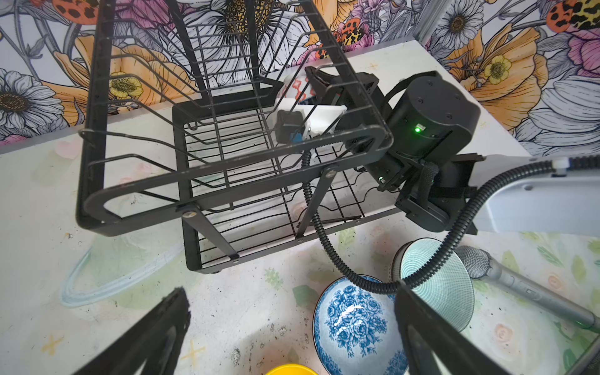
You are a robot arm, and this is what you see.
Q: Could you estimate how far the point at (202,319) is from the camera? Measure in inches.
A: about 12.1 in
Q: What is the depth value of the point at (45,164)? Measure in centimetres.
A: about 38.3 cm
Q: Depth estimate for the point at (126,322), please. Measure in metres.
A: about 0.299 m
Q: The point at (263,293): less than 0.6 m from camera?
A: yes
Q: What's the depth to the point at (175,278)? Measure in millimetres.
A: about 327 mm
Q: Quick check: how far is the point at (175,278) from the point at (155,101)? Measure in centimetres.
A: about 37.4 cm
